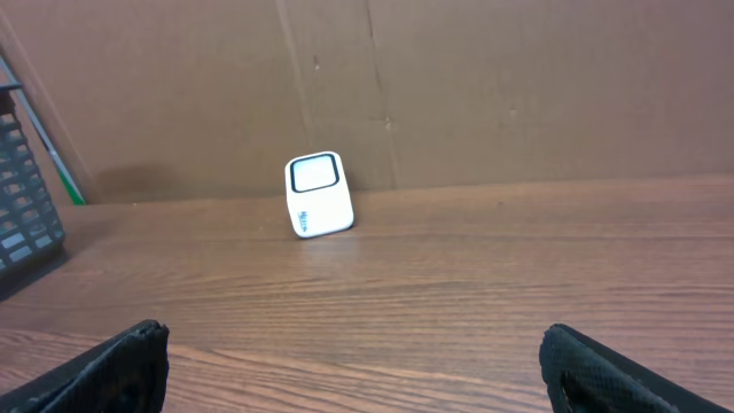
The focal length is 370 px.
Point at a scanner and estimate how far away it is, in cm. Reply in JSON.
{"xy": [318, 192], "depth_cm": 53.5}
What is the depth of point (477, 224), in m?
0.499
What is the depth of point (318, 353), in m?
0.342
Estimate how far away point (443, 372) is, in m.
0.300
